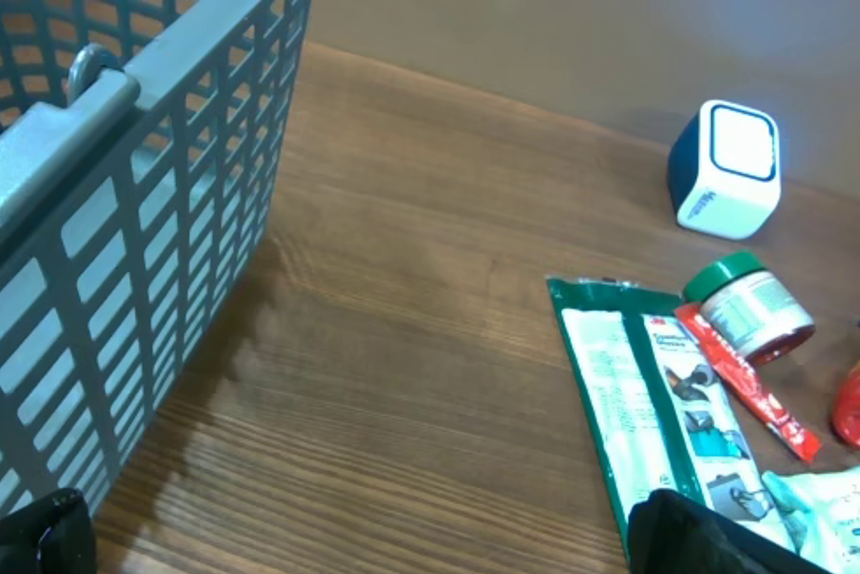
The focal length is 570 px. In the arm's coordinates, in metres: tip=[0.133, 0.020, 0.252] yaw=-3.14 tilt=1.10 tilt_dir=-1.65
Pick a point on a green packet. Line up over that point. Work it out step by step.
Green packet: at (671, 444)
Spot straight below the gripper: below the picture
Gap right in the picture: about 0.275 m
Gap up in the picture: about 0.149 m
Picture right, in the arm's axes = (cos(yaw), sin(yaw)) = (cos(-3.14), sin(-3.14)) = (-1.000, -0.002)
Picture up, in the arm's axes = (-sin(yaw), cos(yaw)) = (0.002, -1.000)
Move = gap right * picture right + gap up * picture up = 0.275 * (-1.000, -0.002) + 0.149 * (0.002, -1.000) = (-0.275, -0.150) m
Target = tip + move = (0.133, 0.020) + (-0.275, -0.150) = (-0.142, -0.130) m
Length of the move = sqrt((-0.275)^2 + (-0.150)^2) = 0.313 m
Lined up before the move (within 0.02 m)? 0.313 >= 0.02, so no
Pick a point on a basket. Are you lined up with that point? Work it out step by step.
Basket: at (106, 176)
Spot straight below the gripper: below the picture
Gap right in the picture: about -0.075 m
Gap up in the picture: about 0.103 m
Picture right, in the arm's axes = (cos(yaw), sin(yaw)) = (cos(-3.14), sin(-3.14)) = (-1.000, -0.002)
Picture up, in the arm's axes = (-sin(yaw), cos(yaw)) = (0.002, -1.000)
Move = gap right * picture right + gap up * picture up = -0.075 * (-1.000, -0.002) + 0.103 * (0.002, -1.000) = (0.075, -0.103) m
Target = tip + move = (0.133, 0.020) + (0.075, -0.103) = (0.208, -0.083) m
Length of the move = sqrt(0.075^2 + (-0.103)^2) = 0.127 m
Lined up (within 0.02 m)? 0.127 >= 0.02, so no
